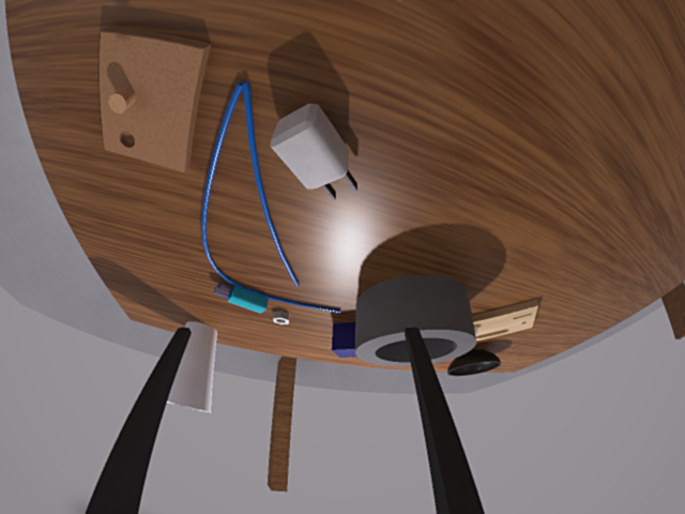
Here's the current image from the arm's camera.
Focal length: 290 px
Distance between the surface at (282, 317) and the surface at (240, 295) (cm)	5.8
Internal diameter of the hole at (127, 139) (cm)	1.1
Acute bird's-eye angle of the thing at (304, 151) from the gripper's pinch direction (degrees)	61
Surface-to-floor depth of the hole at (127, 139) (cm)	0.4
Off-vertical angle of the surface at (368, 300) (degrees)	0
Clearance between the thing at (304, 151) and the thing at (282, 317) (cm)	18.0
